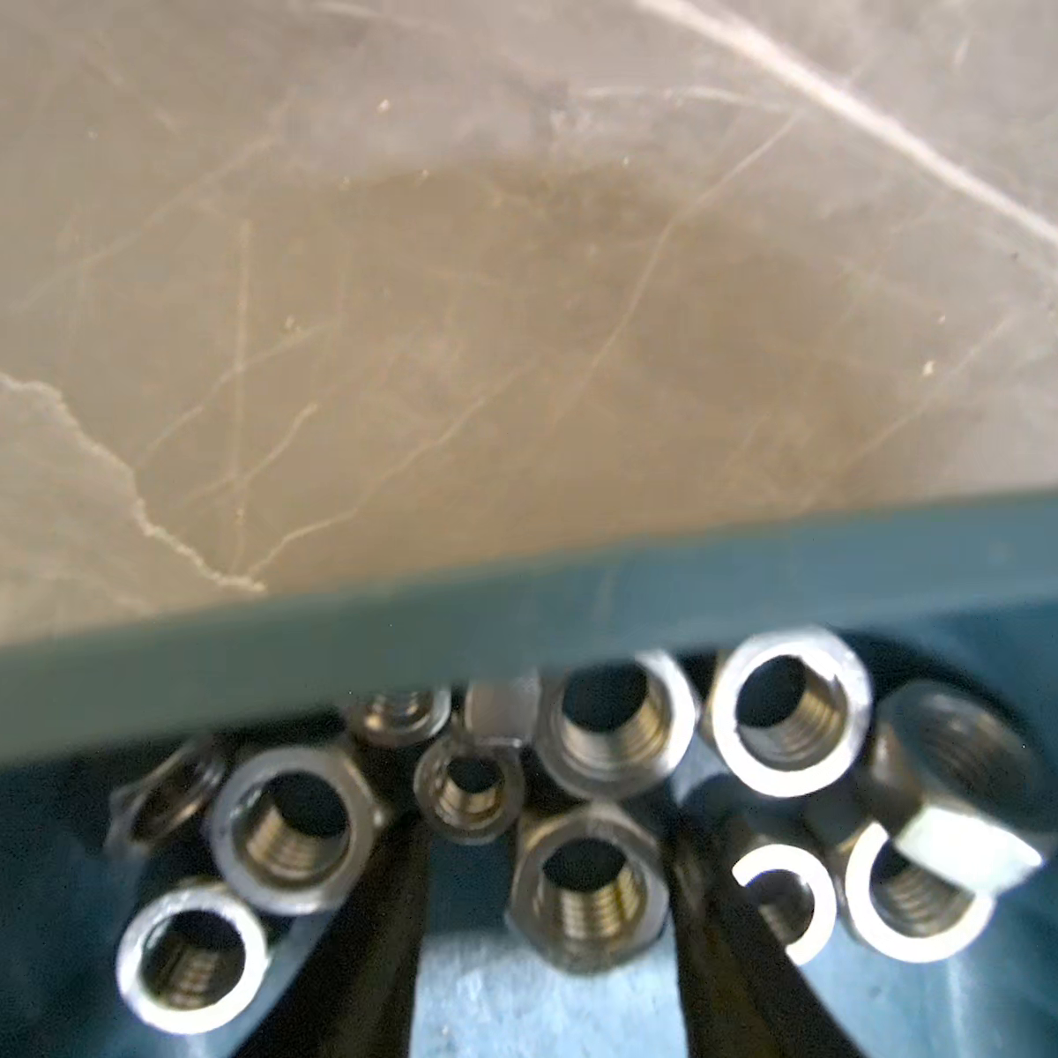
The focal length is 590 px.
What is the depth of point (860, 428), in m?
0.10
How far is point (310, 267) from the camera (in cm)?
9.5
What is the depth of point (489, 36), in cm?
9.4
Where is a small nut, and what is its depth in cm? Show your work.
Pixel: (292, 857)
Endpoints: (249, 902), (341, 746)
Size in the image = sqrt((341 - 249)^2 + (902 - 746)^2) = 181 px
Physical size: about 2.5 cm
Depth = focal length * physical size / size in the image = 590 * 2.5 / 181 = 8.1 cm
